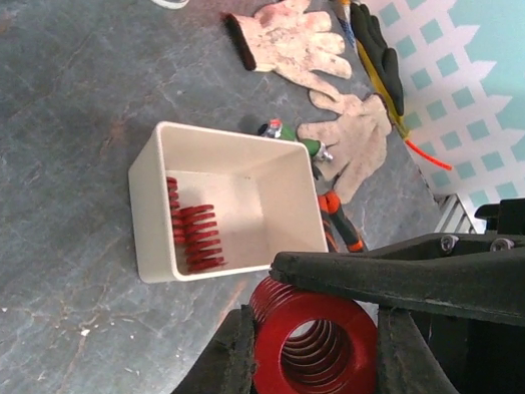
As the crow flies, the large red spring at (200, 234) to the white bin at (256, 181) is 0.096 m.
Judging by eye, the white bin is 0.400 m from the camera.
The real-world width of the white bin is close to 0.155 m.
